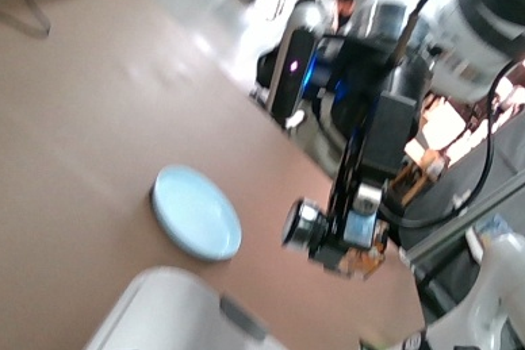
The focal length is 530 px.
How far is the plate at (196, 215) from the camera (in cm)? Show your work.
Real size: about 17.9 cm
Opposite edges: (158, 177), (235, 254)
Size in pixels = sqrt((235 - 158)^2 + (254 - 177)^2) = 109 px
Depth = focal length * real size / size in pixels = 530 * 17.9 / 109 = 87.0 cm
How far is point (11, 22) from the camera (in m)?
0.857
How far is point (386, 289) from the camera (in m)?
1.394
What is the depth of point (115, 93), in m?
0.969
